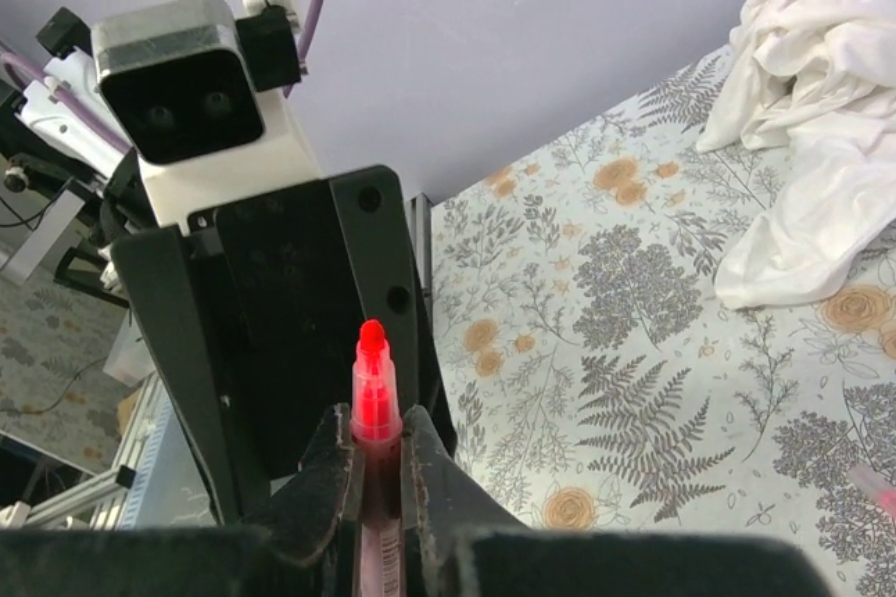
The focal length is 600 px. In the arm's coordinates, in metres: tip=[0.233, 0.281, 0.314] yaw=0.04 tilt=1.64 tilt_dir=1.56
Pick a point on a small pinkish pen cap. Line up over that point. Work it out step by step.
Small pinkish pen cap: at (888, 497)
Going straight down, the gripper lands: below the picture
Offset right in the picture ≈ 0.121 m
Offset up in the picture ≈ 0.074 m
Picture right, in the arm's axes = (cos(yaw), sin(yaw)) = (cos(0.04), sin(0.04)) = (0.999, 0.040)
Picture up, in the arm's axes = (-sin(yaw), cos(yaw)) = (-0.040, 0.999)
Move = offset right × picture right + offset up × picture up = 0.121 × (0.999, 0.040) + 0.074 × (-0.040, 0.999) = (0.118, 0.079) m
Goal = tip + move = (0.233, 0.281) + (0.118, 0.079) = (0.351, 0.360) m
Length of the move = √(0.118² + 0.079²) = 0.142 m
Lined up before the move (within 0.02 m)? 0.142 ≥ 0.02, so no
